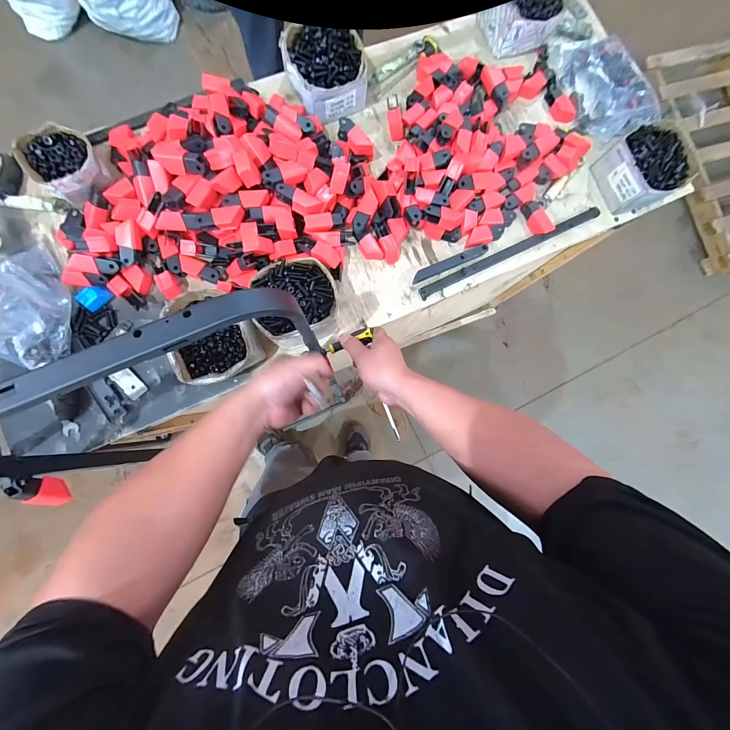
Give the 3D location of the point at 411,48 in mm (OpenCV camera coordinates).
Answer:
(115, -780, 766)

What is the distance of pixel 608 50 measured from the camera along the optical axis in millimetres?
814

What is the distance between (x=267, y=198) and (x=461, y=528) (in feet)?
2.116

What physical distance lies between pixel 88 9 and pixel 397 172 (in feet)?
7.027

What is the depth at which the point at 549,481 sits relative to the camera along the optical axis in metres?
0.318

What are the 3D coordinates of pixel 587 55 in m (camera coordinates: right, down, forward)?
(0.565, -0.784, 0.787)

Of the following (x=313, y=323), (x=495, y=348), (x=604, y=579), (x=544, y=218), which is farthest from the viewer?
(x=495, y=348)

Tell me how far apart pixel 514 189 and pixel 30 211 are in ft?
3.357

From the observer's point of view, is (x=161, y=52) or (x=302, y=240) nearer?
(x=302, y=240)

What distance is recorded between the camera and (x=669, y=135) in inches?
28.56

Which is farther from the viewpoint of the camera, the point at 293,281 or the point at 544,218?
the point at 544,218

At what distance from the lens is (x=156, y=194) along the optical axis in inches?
22.64

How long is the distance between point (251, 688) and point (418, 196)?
746 millimetres

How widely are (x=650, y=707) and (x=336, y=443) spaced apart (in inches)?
48.87

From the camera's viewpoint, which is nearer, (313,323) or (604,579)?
(604,579)

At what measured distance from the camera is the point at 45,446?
575 millimetres

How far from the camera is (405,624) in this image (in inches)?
8.31

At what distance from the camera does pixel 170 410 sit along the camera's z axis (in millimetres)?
614

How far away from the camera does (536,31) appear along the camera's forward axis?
76.5 centimetres

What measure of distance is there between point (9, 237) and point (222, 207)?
450 mm

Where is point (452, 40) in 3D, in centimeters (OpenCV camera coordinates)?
(22.3, -82.3, 78.9)

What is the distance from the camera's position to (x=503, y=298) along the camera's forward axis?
1.338 m

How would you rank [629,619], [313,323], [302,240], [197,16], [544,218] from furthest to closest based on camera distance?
1. [197,16]
2. [544,218]
3. [302,240]
4. [313,323]
5. [629,619]
